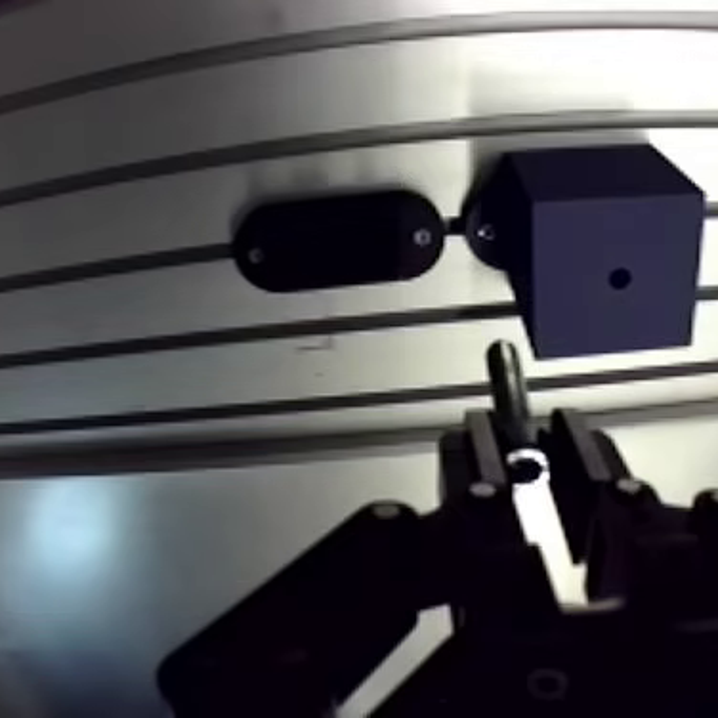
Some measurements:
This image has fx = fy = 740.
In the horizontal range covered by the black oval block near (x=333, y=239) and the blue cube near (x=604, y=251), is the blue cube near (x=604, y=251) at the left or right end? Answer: right
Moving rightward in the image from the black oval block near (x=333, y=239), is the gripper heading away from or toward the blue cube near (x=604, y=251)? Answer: toward
